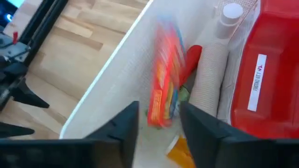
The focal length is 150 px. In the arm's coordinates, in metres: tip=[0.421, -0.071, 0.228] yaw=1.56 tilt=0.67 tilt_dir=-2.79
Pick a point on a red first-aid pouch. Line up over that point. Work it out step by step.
Red first-aid pouch: pixel (266, 70)
Where the gripper would land: (183, 120)
Gap right in the image ≈ 0.105 m
Gap up in the image ≈ 0.050 m
Image right, in the arm's axes = (cos(yaw), sin(yaw)) = (cos(1.56), sin(1.56)) = (0.011, 1.000)
Image up, in the arm's axes = (-sin(yaw), cos(yaw)) = (-1.000, 0.011)
Move = gap right × image right + gap up × image up = 0.105 × (0.011, 1.000) + 0.050 × (-1.000, 0.011) = (-0.049, 0.106) m
Target = tip + move = (0.421, -0.071) + (-0.049, 0.106) = (0.372, 0.035) m
Distance to move = √((-0.049)² + 0.106²) = 0.117 m
Lined up already (within 0.02 m)? 0.117 ≥ 0.02, so no
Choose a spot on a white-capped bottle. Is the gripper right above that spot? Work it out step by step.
White-capped bottle: pixel (229, 16)
Where the gripper would land: (183, 120)
Gap right in the image ≈ 0.096 m
Gap up in the image ≈ 0.178 m
Image right, in the arm's axes = (cos(yaw), sin(yaw)) = (cos(1.56), sin(1.56)) = (0.011, 1.000)
Image up, in the arm's axes = (-sin(yaw), cos(yaw)) = (-1.000, 0.011)
Move = gap right × image right + gap up × image up = 0.096 × (0.011, 1.000) + 0.178 × (-1.000, 0.011) = (-0.177, 0.098) m
Target = tip + move = (0.421, -0.071) + (-0.177, 0.098) = (0.244, 0.027) m
Distance to move = √((-0.177)² + 0.098²) = 0.202 m
Lined up (within 0.02 m)? 0.202 ≥ 0.02, so no
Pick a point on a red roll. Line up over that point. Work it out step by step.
Red roll: pixel (193, 51)
Where the gripper would land: (183, 120)
Gap right in the image ≈ 0.030 m
Gap up in the image ≈ 0.125 m
Image right, in the arm's axes = (cos(yaw), sin(yaw)) = (cos(1.56), sin(1.56)) = (0.011, 1.000)
Image up, in the arm's axes = (-sin(yaw), cos(yaw)) = (-1.000, 0.011)
Move = gap right × image right + gap up × image up = 0.030 × (0.011, 1.000) + 0.125 × (-1.000, 0.011) = (-0.125, 0.031) m
Target = tip + move = (0.421, -0.071) + (-0.125, 0.031) = (0.296, -0.040) m
Distance to move = √((-0.125)² + 0.031²) = 0.129 m
Lined up already (within 0.02 m)? 0.129 ≥ 0.02, so no
